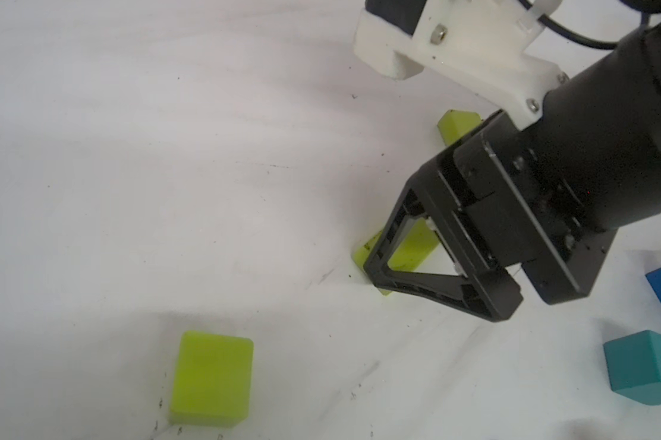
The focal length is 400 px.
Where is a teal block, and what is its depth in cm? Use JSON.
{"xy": [649, 360], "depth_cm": 23.7}
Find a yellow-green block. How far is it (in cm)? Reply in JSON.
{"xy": [213, 363], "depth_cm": 16.1}
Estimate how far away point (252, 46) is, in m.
0.300
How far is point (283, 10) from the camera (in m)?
0.331
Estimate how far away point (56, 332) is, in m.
0.177
